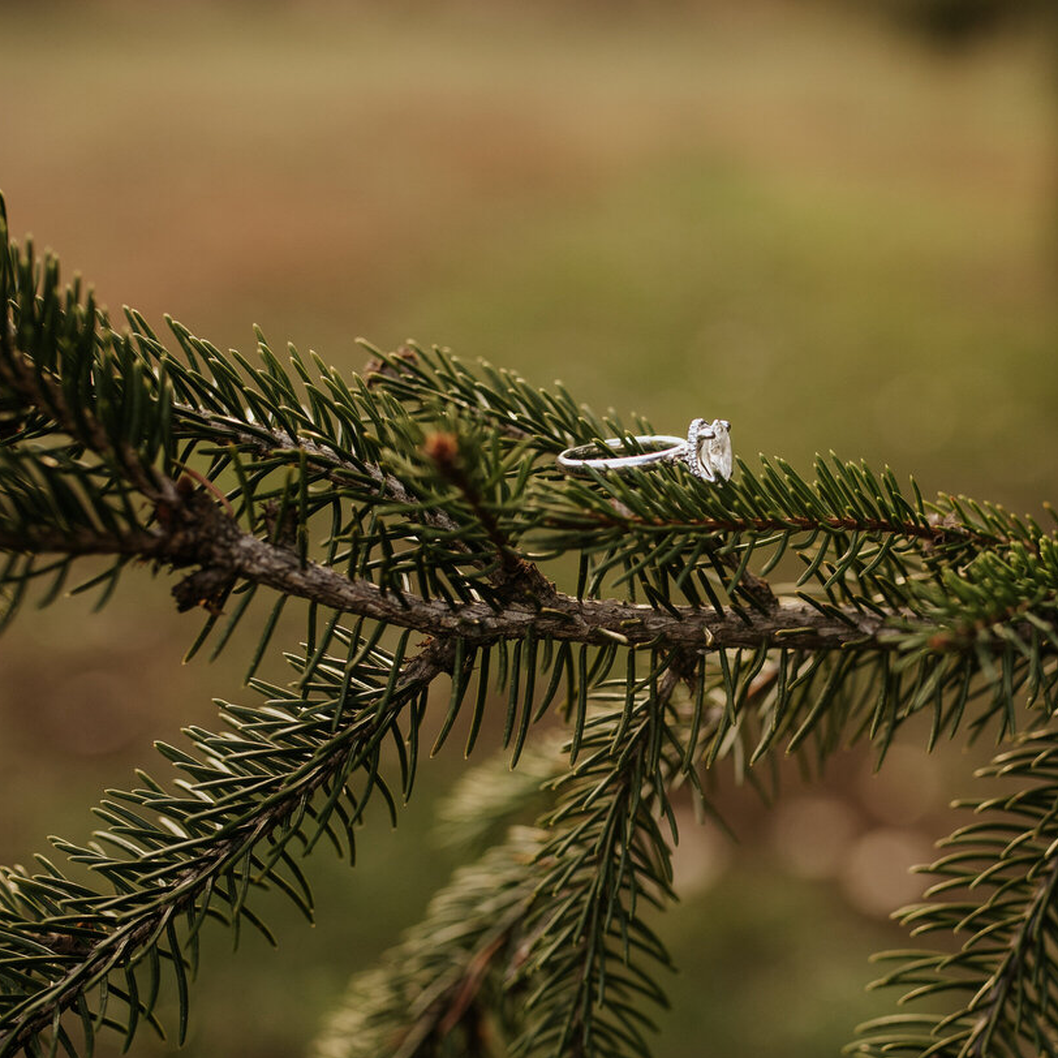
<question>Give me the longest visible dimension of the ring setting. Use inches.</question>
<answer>0.9 inches.</answer>
